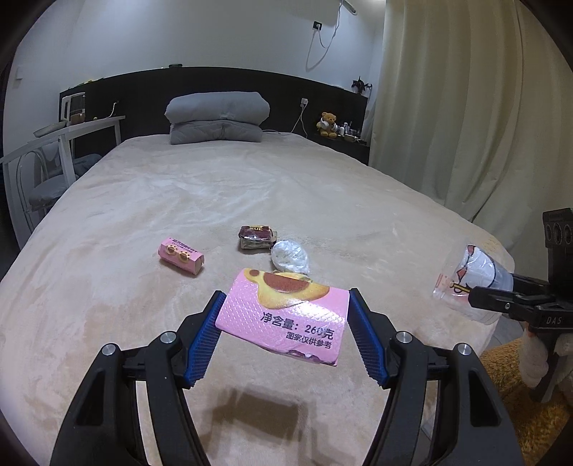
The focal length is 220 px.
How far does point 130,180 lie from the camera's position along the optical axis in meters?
0.555

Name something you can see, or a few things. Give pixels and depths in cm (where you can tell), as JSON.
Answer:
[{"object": "cream plush blanket", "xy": [251, 186], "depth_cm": 57.0}, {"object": "dark maroon foil pouch", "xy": [256, 237], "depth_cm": 33.7}, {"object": "folded grey quilt", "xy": [216, 115], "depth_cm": 117.8}, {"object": "crumpled clear plastic wrapper", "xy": [290, 256]}, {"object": "small pink cardboard box", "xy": [182, 258], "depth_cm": 27.2}]

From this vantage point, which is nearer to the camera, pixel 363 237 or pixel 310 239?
pixel 310 239

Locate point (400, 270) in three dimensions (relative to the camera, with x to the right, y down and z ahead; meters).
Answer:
(0.199, 0.054, 0.352)

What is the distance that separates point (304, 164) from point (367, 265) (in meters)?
0.638

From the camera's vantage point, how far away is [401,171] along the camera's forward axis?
5.457 feet

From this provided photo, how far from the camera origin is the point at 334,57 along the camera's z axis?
165.0 centimetres

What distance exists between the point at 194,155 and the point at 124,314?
2.779 ft

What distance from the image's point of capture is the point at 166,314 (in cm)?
21.3

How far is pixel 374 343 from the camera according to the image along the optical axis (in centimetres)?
7.4

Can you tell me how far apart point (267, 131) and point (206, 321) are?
1949 mm

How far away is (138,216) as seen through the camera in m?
0.378

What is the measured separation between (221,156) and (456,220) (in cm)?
94.5

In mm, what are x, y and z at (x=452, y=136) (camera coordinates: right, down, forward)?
(1130, -707, 1075)

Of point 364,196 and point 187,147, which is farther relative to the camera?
point 187,147

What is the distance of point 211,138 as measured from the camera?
1235 mm

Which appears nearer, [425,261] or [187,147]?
[425,261]

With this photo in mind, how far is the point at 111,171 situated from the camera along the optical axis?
0.624 metres
